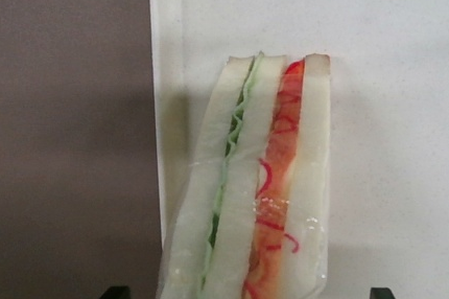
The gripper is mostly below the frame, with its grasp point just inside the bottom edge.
Query: L/R offset to the sandwich from the tips in cm?
Result: right 0.5 centimetres
